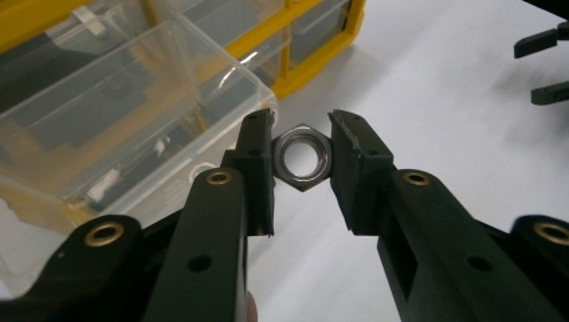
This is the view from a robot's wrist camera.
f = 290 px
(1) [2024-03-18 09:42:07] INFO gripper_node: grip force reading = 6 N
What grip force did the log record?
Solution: 6 N
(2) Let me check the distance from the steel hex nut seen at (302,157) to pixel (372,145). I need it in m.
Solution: 0.247
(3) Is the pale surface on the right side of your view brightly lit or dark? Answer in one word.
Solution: Bright
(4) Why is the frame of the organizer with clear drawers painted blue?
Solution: It's yellow, not blue.
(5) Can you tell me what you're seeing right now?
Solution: I see my black gripper fingers holding a metal hex nut above a white surface, beside a yellow-framed organizer with clear plastic drawers.
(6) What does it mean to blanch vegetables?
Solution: Boil briefly, then chill in ice water.
